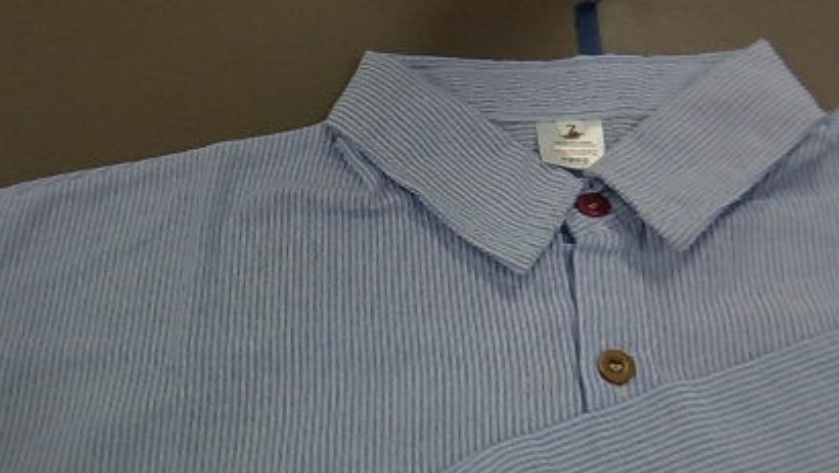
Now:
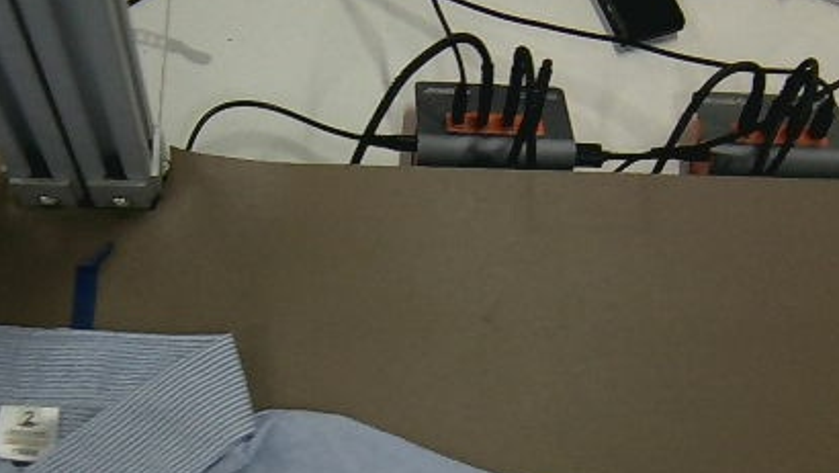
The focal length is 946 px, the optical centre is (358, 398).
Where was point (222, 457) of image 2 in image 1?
[803, 140]
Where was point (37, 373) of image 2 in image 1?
[564, 94]
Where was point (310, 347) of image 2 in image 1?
out of view
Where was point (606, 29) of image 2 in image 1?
out of view
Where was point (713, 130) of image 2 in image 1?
out of view
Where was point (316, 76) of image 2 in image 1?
out of view
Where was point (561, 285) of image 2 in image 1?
out of view
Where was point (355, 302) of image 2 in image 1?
out of view
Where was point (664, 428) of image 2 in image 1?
out of view
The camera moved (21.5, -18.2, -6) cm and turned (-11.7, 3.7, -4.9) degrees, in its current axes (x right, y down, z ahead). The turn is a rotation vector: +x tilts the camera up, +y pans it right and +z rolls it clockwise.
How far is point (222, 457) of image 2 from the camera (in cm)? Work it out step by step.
Same point in image 1: (803, 140)
Lens distortion: small
Corrected for the turn = (803, 140) rotated by (11.7, -3.7, 4.9) degrees = (790, -31)
Shift in x = 790 - 222 = 568 px
Pixels from centre = 790 - 358 = 432 px
Depth = (focal length * move right - pixels from centre * move ahead) / shift = (946 * 21.5 - 432 * (-6)) / 568 = (20339 - (-2592)) / 568 = 22931 / 568 = 40.4 cm
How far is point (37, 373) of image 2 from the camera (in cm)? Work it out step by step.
Same point in image 1: (564, 94)
Lens distortion: small
Corrected for the turn = (564, 94) rotated by (11.7, -3.7, 4.9) degrees = (552, -113)
Shift in x = 552 - 37 = 515 px
Pixels from centre = 552 - 358 = 194 px
Depth = (focal length * move right - pixels from centre * move ahead) / shift = (946 * 21.5 - 194 * (-6)) / 515 = (20339 - (-1164)) / 515 = 21503 / 515 = 41.8 cm
